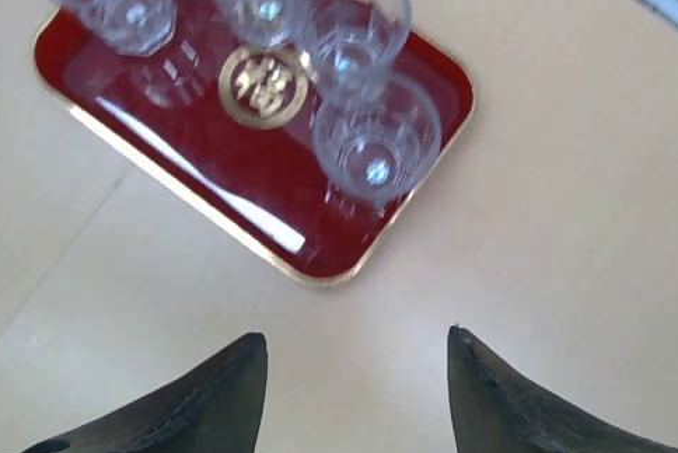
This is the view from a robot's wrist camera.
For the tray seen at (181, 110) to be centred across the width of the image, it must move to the right.
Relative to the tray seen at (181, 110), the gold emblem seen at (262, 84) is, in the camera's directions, 5.0 cm to the right, 1.6 cm up and 0.3 cm forward.
